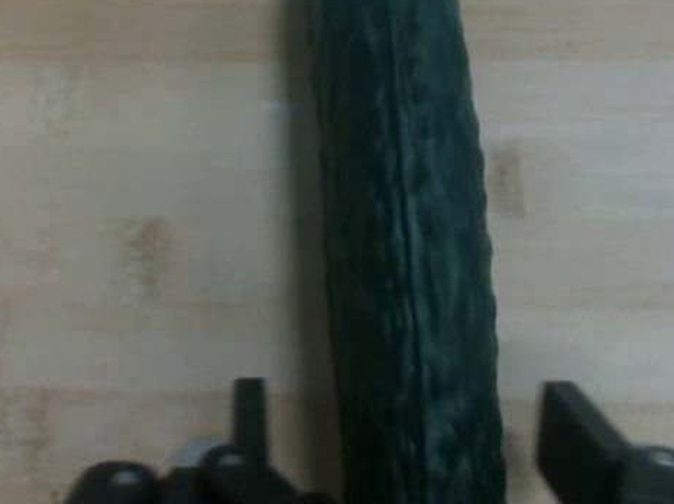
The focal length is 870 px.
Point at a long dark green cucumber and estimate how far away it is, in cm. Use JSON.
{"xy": [404, 189], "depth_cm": 18.5}
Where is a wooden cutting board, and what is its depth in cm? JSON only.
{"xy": [57, 204], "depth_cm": 23.7}
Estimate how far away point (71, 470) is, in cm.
21.8
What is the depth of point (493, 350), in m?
0.186
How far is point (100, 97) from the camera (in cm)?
24.5
